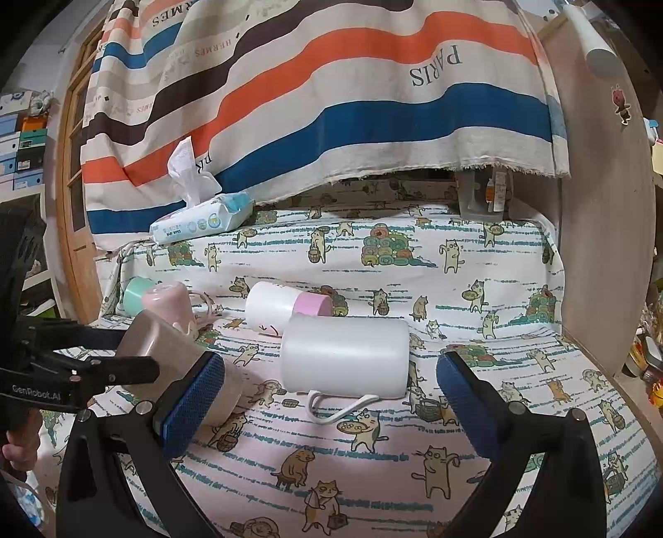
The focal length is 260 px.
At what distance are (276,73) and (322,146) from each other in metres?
0.186

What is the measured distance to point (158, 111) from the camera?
0.355 m

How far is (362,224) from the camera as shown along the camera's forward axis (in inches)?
14.38

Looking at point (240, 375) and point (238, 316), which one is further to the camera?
point (238, 316)

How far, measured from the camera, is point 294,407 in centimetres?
22.6

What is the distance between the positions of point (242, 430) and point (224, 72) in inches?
23.74

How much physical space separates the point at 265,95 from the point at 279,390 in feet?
1.501

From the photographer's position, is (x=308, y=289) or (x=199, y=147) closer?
(x=308, y=289)

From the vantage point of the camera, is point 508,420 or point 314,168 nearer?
point 508,420

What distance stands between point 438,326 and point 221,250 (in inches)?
14.98

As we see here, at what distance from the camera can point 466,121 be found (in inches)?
9.54

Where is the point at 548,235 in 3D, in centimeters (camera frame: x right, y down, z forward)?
(34.0, -7.0, 28.6)

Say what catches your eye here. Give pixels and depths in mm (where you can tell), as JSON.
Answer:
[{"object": "white mug", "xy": [346, 356], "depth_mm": 205}, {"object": "beige cup", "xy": [165, 347], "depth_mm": 149}, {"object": "wooden panel", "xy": [601, 248]}]

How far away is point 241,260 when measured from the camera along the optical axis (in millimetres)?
403

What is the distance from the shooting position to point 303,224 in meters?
0.395

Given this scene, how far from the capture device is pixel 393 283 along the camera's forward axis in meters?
0.375

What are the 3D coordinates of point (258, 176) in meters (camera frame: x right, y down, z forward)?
(-0.138, -0.194, 0.441)

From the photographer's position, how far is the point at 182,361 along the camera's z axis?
0.524 feet
